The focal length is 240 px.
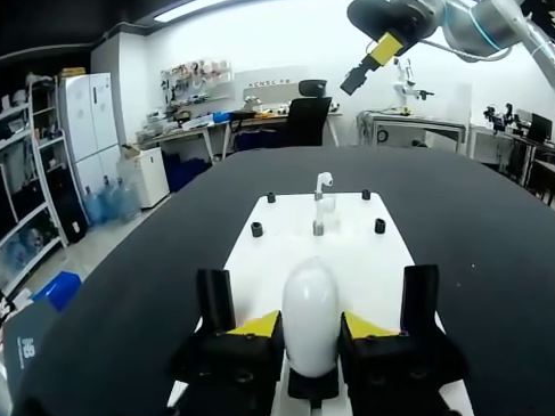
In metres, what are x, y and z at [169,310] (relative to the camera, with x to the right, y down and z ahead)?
(-0.090, 0.079, 0.167)

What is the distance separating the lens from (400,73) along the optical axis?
214.4 centimetres

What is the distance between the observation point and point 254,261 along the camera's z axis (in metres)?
0.20

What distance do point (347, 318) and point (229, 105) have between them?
328.2 cm

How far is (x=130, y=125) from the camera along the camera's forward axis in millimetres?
2874

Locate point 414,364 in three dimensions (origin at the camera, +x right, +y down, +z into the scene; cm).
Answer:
(4.3, 5.2, 5.7)

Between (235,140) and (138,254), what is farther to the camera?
(235,140)

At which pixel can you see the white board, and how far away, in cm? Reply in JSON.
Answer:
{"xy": [373, 264], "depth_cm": 17.6}

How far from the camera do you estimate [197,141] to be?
3.05 metres

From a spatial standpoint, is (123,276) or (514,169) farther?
(514,169)

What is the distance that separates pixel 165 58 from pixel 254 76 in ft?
5.10

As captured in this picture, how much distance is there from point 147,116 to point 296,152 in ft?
11.18

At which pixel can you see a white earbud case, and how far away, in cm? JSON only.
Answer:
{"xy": [310, 316], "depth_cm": 8.9}

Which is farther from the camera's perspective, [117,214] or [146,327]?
[117,214]

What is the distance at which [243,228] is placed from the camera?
0.27m

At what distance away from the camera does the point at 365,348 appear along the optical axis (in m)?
0.07

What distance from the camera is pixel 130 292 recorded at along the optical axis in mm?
189

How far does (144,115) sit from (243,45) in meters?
1.79

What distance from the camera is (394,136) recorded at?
2.69m
